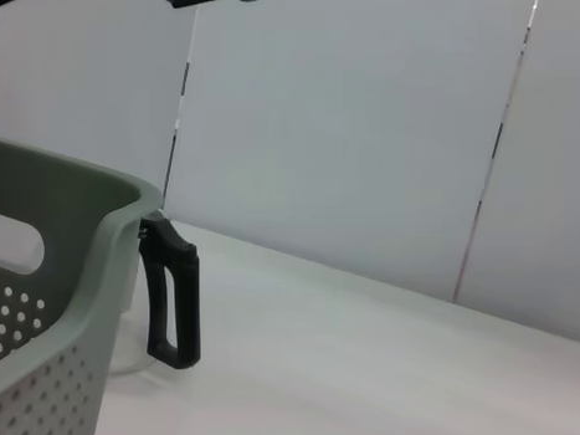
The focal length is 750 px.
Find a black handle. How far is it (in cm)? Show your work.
Pixel: (164, 250)
Opposite edges: (166, 218), (178, 368)
Span in pixels = √((178 - 166)² + (368 - 218)²) = 150 px
True span ≈ 11.0 cm
Depth = focal length × true span / span in pixels = 750 × 11.0 / 150 = 55.0 cm
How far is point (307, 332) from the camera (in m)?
0.715
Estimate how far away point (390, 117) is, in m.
0.898
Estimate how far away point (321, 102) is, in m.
0.919
